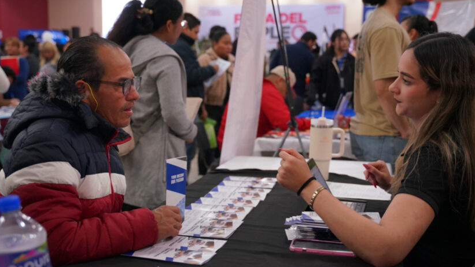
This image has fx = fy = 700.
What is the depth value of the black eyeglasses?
About 1.59 m
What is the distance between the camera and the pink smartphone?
About 1.46 m
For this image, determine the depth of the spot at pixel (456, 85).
About 1.52 m
